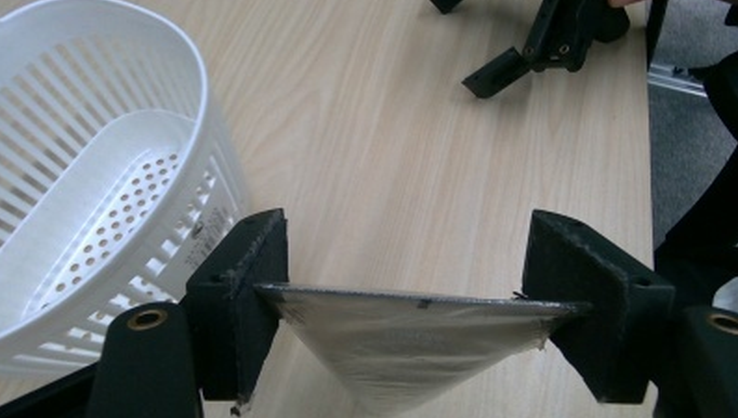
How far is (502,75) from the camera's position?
0.882 feet

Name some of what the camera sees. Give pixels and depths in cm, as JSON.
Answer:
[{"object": "white slotted basket", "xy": [90, 173], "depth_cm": 23.4}]

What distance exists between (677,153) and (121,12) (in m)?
1.30

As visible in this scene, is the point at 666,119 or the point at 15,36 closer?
the point at 15,36

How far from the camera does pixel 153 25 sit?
182 millimetres

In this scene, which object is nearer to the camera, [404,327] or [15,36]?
[404,327]

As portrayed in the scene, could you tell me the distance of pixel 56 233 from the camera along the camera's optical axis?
222 mm

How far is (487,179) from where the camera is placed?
0.863ft

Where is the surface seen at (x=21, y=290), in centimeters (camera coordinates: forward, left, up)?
(20.9, 18.0, -4.2)

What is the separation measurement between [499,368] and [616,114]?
0.21 metres

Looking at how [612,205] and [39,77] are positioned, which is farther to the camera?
[612,205]

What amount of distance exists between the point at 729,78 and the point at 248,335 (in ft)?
1.18

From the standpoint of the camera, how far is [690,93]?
116.7 cm

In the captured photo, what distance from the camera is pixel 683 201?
3.298ft

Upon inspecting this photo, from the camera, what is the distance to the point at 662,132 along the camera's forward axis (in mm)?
1103

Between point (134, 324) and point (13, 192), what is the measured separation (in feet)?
0.64

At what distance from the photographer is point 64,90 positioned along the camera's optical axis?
0.21 meters

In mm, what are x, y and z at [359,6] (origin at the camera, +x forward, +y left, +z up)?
(340, 8, 171)
